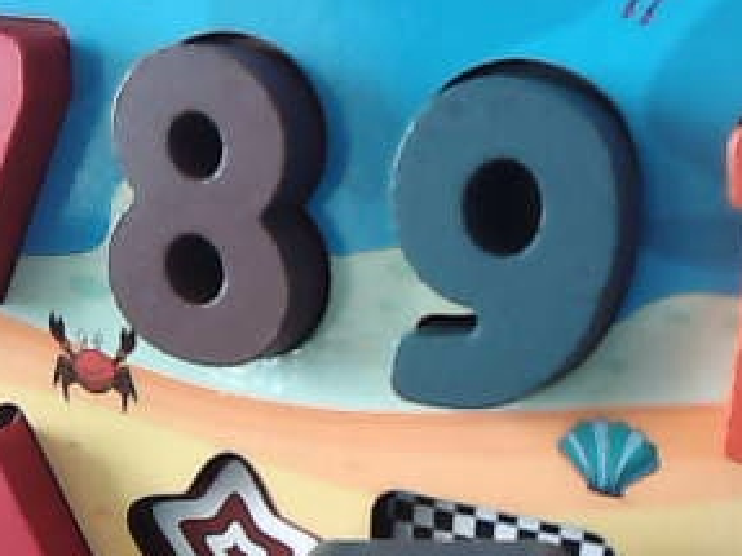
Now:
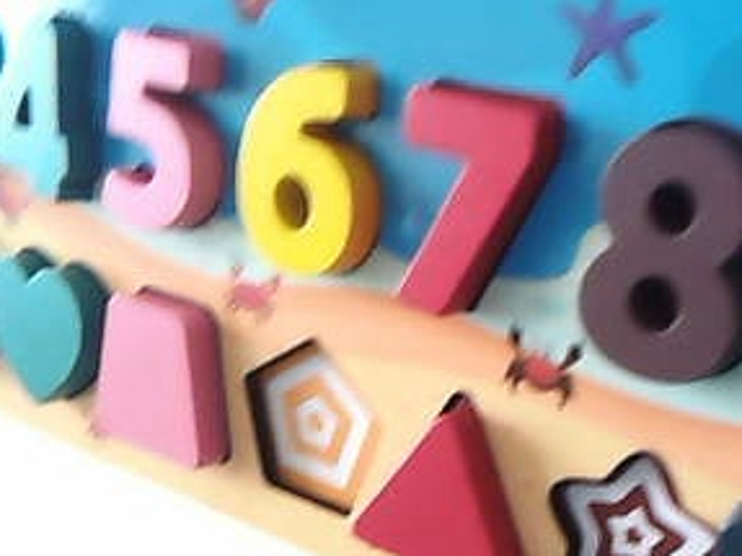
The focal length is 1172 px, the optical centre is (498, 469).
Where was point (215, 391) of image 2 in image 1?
out of view
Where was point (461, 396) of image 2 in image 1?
[11, 410]
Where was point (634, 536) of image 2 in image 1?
out of view
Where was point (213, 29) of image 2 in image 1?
out of view
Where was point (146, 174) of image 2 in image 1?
out of view
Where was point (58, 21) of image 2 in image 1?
out of view
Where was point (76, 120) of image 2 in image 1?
out of view
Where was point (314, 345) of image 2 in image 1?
out of view
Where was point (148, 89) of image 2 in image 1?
out of view
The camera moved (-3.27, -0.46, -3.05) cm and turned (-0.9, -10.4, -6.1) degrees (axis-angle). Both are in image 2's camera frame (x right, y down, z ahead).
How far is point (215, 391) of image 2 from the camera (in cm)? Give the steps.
Same point in image 1: out of view, so can't triangulate
Depth ≈ 25.4 cm
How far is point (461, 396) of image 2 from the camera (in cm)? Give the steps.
Same point in image 1: (11, 410)
Lens distortion: small
Corrected for the turn = (11, 410) rotated by (0.9, 10.4, 6.1) degrees = (254, 358)
Shift in x = 254 - 461 = -207 px
Pixels from centre = 254 - 498 = -244 px
Depth = (focal length · move right - pixels from centre · move ahead) / shift = (1172 · (-3.27) - (-244) · (-3.05)) / (-207) = (-3832.44 - 744.2) / (-207) = -4576.64 / (-207) = 22.1 cm
